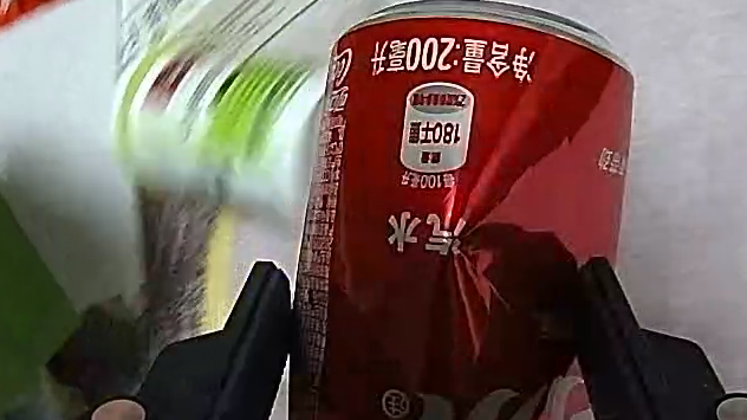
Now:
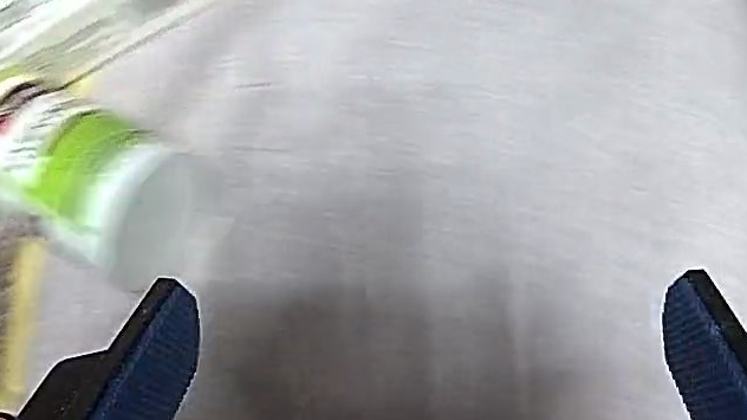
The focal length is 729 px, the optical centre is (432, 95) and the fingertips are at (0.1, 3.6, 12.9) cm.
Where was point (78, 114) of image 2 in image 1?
[252, 61]
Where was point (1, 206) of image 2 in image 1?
[183, 184]
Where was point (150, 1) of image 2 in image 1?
out of view
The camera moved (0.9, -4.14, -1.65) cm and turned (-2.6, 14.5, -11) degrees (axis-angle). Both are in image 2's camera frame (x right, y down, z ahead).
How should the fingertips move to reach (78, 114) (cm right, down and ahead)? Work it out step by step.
Same point in image 1: (252, 61)
Lens distortion: large, but it has little effect on this depth
With the camera's turn undone = (252, 61) rotated by (2.6, -14.5, 11) degrees = (53, -34)
Disparity in y = -34 - 114 = -148 px
Pixels from centre = -34 - 95 = -129 px
Depth = (focal length · move down - pixels from centre · move ahead) / disparity = (729 · (-4.14) - (-129) · (-1.65)) / (-148) = (-3018.06 - 212.85) / (-148) = -3230.91 / (-148) = 21.8 cm
Right of the camera ≈ -11.6 cm
Down from the camera ≈ 0.6 cm
Offset = (right, down, depth) - fingertips = (-11.6, 0.6, 21.8) - (0.1, 3.6, 12.9) = (-11.7, -3.0, 8.9) cm
Between the fingers? no
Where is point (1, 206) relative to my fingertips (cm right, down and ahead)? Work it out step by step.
Same point in image 1: (183, 184)
Lens distortion: too large to triangulate
Depth by eye ≈ 20.6 cm
Right of the camera ≈ -14.1 cm
Down from the camera ≈ 3.6 cm
Offset = (right, down, depth) - fingertips = (-14.1, 3.6, 20.6) - (0.1, 3.6, 12.9) = (-14.2, 0.0, 7.7) cm
Between the fingers? no
